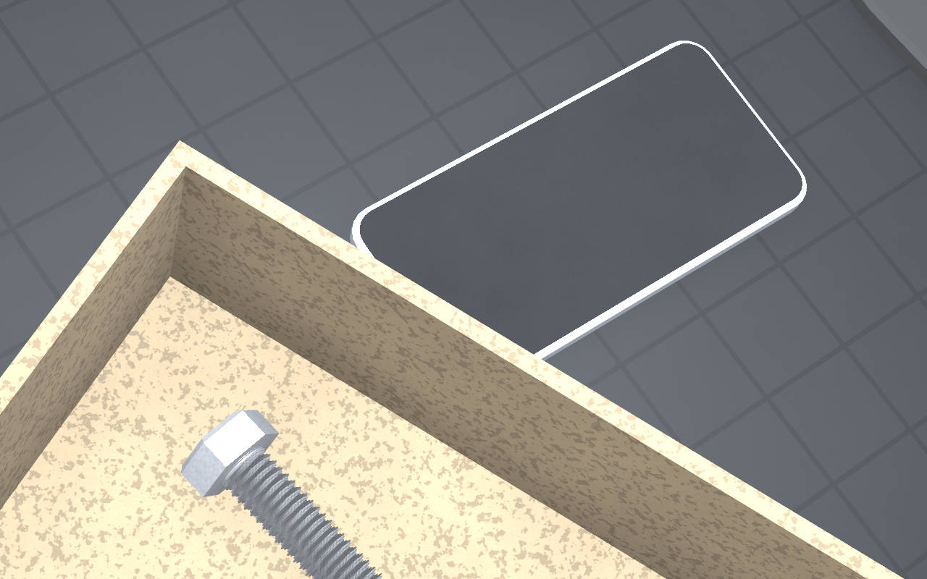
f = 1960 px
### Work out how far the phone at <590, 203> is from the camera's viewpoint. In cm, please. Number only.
61.5

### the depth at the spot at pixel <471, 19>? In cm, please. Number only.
64.3

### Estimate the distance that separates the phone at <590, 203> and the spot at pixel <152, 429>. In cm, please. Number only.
15.4

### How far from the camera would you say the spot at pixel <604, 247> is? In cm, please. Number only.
60.9

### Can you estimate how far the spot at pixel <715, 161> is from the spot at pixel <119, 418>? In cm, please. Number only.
20.7

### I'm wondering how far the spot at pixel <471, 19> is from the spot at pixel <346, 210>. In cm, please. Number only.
8.4

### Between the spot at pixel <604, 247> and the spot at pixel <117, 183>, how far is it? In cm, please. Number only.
15.1

